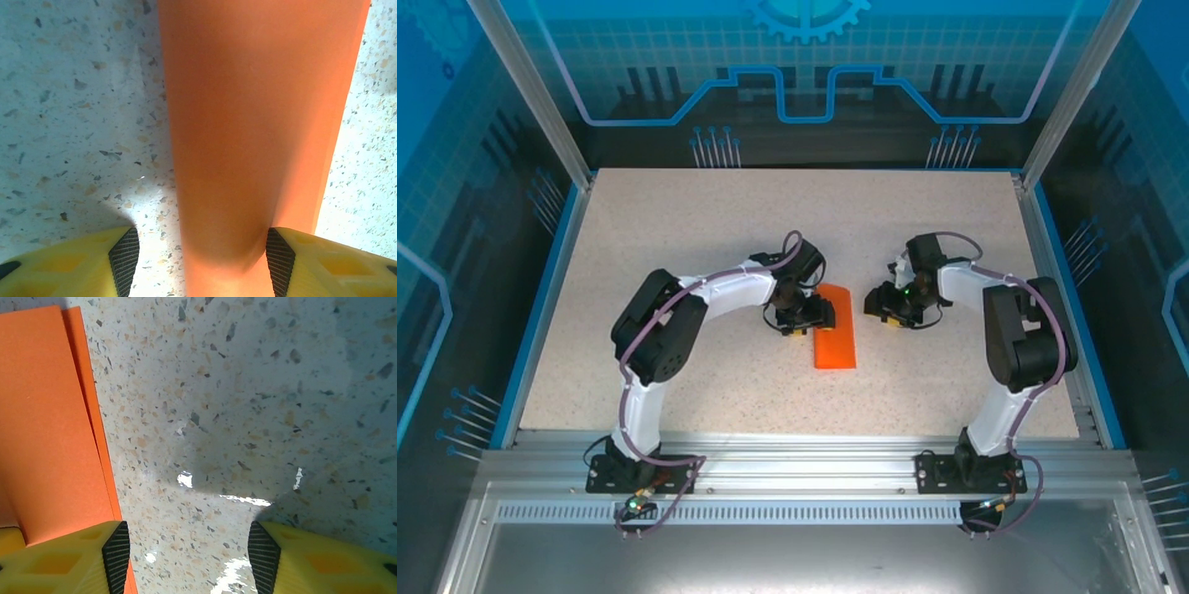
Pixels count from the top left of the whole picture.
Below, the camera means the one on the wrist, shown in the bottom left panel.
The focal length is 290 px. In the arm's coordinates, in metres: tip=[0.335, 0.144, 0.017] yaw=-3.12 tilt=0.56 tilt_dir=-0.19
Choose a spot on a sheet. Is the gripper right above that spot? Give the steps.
Sheet: pixel (25, 420)
Spot straight below the gripper: (206, 516)
Gap right in the image ≈ -0.085 m
Gap up in the image ≈ 0.027 m
Image right, in the arm's axes = (cos(yaw), sin(yaw)) = (cos(-3.12), sin(-3.12)) = (-1.000, -0.022)
Image up, in the arm's axes = (-sin(yaw), cos(yaw)) = (0.022, -1.000)
Move = gap right · image right + gap up · image up = -0.085 · (-1.000, -0.022) + 0.027 · (0.022, -1.000) = (0.086, -0.025) m
Target = tip + move = (0.335, 0.144) + (0.086, -0.025) = (0.421, 0.119) m
Length of the move = √(0.086² + (-0.025)²) = 0.090 m
Lined up (within 0.02 m)? 0.090 ≥ 0.02, so no
